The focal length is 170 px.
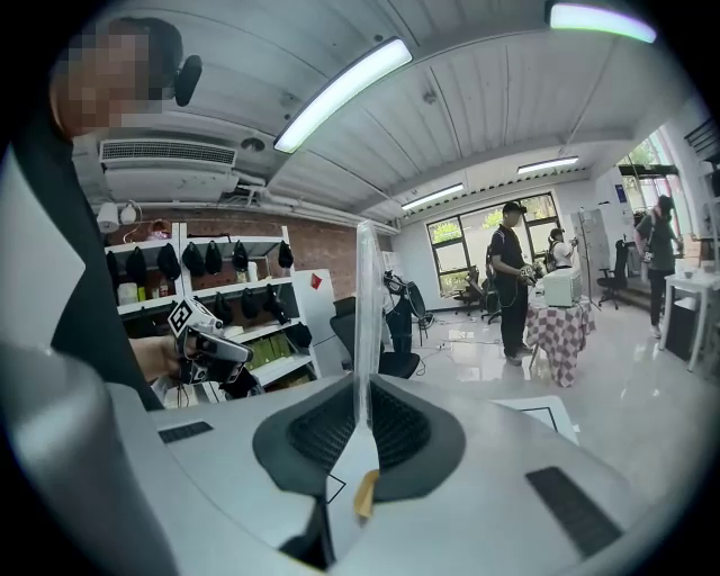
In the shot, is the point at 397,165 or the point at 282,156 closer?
the point at 282,156

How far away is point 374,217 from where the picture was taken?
14.931ft

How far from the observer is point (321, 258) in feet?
9.966

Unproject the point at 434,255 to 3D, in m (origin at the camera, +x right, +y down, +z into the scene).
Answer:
(2.218, -1.078, 4.893)

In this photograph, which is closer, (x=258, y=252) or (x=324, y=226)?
(x=258, y=252)

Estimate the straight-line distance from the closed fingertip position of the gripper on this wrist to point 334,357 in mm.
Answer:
2228

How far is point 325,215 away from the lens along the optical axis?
2.882m

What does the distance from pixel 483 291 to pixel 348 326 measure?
3.311 meters

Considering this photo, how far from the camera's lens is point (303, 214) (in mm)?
2549

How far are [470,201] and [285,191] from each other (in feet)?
14.785

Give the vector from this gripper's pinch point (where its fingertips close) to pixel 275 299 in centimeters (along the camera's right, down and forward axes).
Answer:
(-80.3, 2.5, 139.7)

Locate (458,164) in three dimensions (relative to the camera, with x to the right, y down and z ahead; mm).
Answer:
(1624, -2128, 2254)

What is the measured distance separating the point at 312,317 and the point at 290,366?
592 mm

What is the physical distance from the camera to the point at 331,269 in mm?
3189

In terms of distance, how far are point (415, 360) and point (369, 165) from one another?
275.6 cm

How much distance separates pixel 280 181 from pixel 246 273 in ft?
5.477

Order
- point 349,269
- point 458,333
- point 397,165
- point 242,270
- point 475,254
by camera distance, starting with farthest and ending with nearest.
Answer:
1. point 475,254
2. point 349,269
3. point 458,333
4. point 397,165
5. point 242,270

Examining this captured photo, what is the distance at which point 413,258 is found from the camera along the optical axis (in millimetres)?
5050

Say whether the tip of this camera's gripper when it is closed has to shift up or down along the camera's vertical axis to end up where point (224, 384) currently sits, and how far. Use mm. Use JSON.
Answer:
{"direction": "down", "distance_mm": 545}

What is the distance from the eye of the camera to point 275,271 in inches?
87.38

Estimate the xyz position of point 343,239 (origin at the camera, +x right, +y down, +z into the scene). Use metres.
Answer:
(-0.388, -1.141, 3.617)

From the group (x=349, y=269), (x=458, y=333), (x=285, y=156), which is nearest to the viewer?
(x=285, y=156)

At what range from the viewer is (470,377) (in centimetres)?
171.2

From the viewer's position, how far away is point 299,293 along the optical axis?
6.012 feet

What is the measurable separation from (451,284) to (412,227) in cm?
207.6

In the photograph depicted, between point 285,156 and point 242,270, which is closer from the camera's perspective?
point 242,270

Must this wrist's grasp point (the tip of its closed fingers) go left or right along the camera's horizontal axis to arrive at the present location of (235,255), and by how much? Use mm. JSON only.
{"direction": "left", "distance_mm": 1103}
